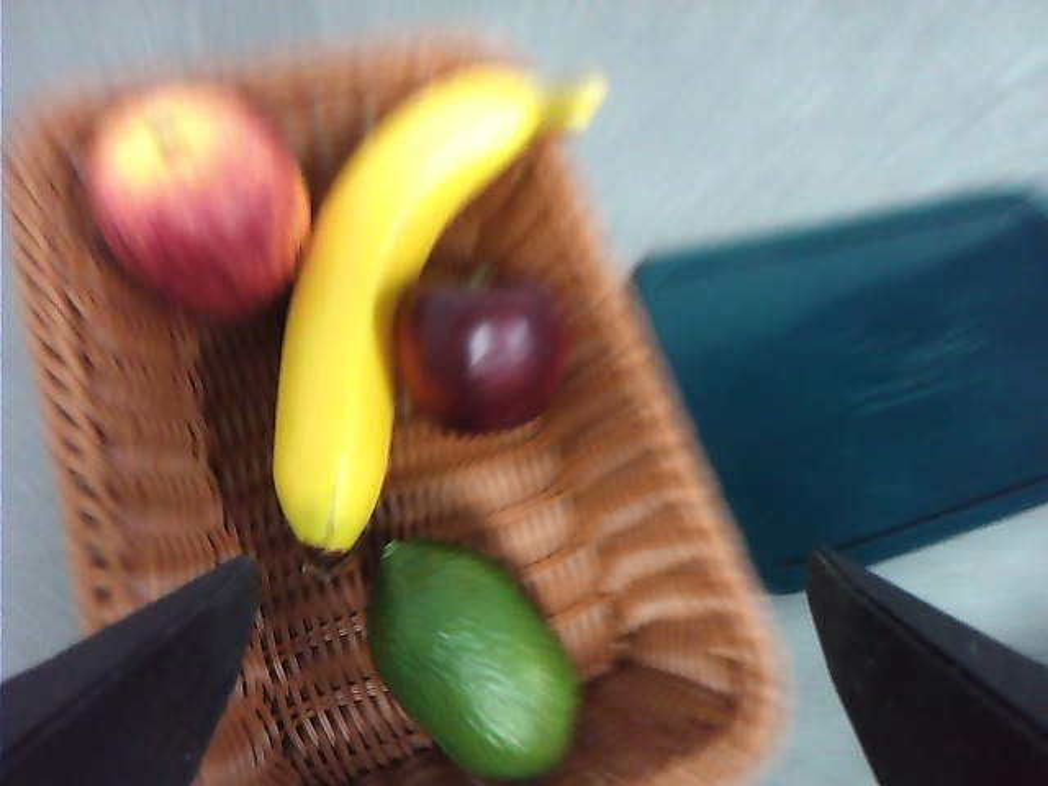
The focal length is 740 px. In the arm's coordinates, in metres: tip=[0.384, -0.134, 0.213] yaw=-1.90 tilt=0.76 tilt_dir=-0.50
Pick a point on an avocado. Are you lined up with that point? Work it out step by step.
Avocado: pixel (470, 657)
Where the gripper would land if lowered straight down: (477, 634)
Offset right in the picture ≈ -0.002 m
Offset up in the picture ≈ -0.006 m
Picture right, in the arm's axes = (cos(yaw), sin(yaw)) = (cos(-1.90), sin(-1.90)) = (-0.323, -0.946)
Picture up, in the arm's axes = (-sin(yaw), cos(yaw)) = (0.946, -0.323)
Move = offset right × picture right + offset up × picture up = -0.002 × (-0.323, -0.946) + (-0.006) × (0.946, -0.323) = (-0.005, 0.004) m
Target = tip + move = (0.384, -0.134) + (-0.005, 0.004) = (0.379, -0.130) m
Length of the move = √((-0.005)² + 0.004²) = 0.006 m
Lined up (within 0.02 m)? 0.006 < 0.02, so yes
